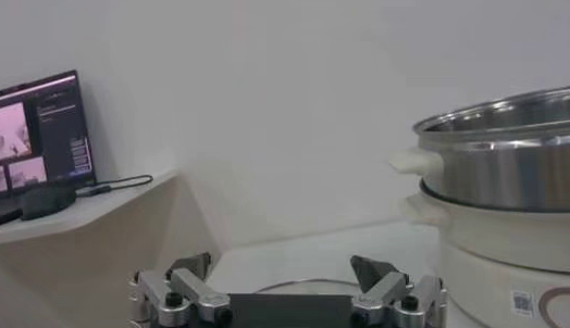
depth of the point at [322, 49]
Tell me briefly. The point at [322, 49] has a depth from the camera of 72.0 centimetres.
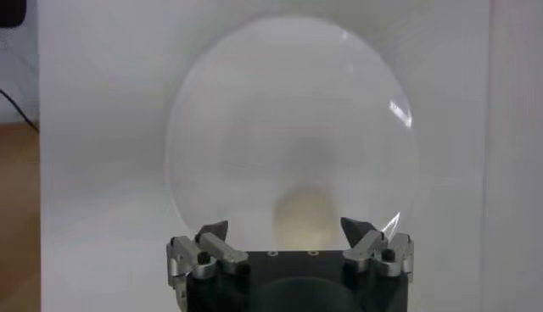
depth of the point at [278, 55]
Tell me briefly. The point at [278, 55] has a depth from the camera of 32.3 centimetres.
